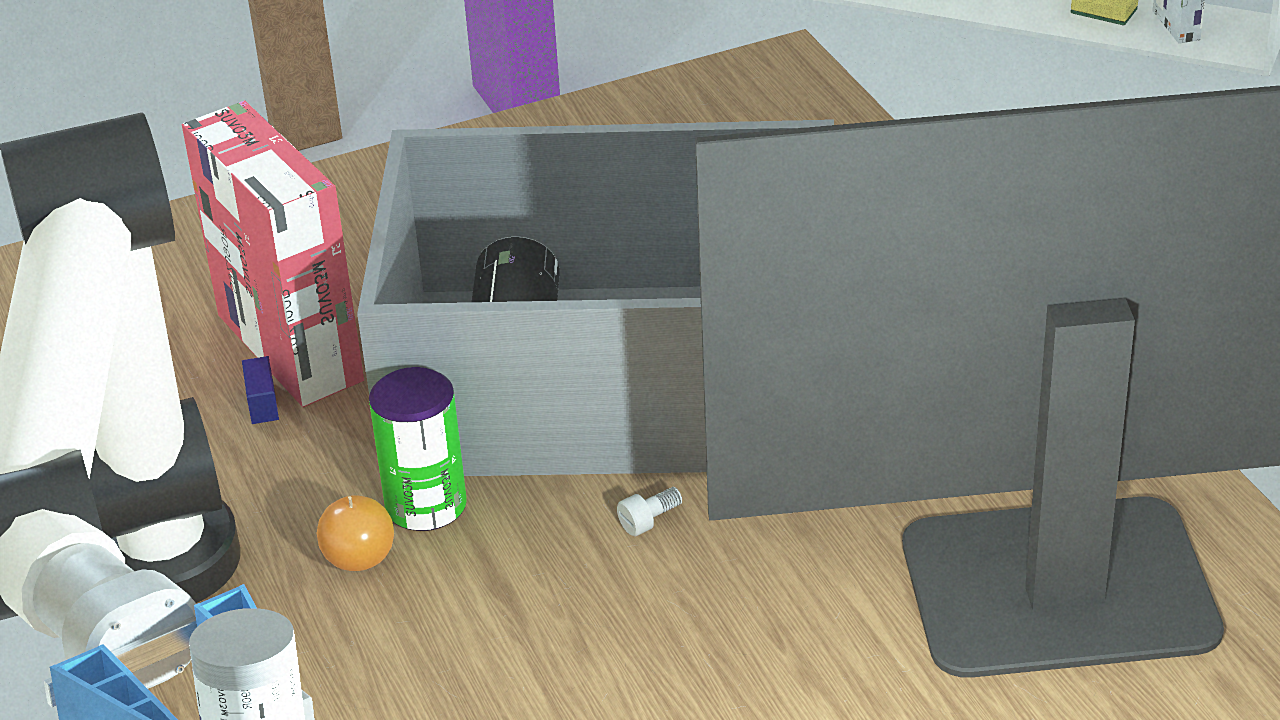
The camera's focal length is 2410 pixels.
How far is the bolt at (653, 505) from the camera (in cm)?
196.5
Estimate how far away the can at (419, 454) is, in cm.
196.9
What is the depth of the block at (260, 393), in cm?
214.6
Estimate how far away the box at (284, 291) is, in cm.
204.1
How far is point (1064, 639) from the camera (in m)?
1.789
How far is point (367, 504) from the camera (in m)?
1.875
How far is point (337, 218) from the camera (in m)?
1.971
